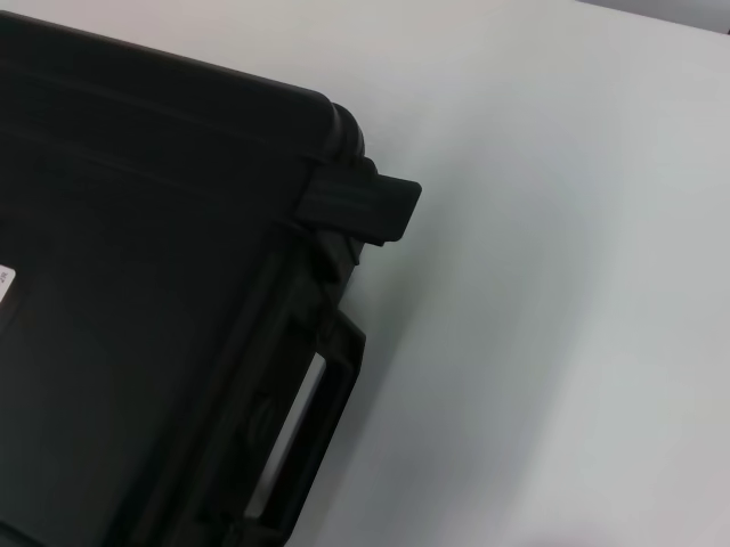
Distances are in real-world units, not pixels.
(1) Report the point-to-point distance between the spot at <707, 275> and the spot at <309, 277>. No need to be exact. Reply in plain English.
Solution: ~21 centimetres
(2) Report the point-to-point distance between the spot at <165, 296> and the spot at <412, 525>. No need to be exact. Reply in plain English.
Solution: ~17 centimetres
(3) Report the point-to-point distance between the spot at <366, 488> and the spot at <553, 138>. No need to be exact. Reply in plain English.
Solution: ~21 centimetres
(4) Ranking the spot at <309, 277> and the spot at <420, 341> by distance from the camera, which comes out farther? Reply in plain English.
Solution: I'd go with the spot at <420, 341>.
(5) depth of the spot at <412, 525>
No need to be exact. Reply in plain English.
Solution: The spot at <412, 525> sits about 35 centimetres away.
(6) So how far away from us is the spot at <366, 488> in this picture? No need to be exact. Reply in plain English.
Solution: Looks like 36 centimetres.
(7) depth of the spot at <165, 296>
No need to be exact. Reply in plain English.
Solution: 28 centimetres.
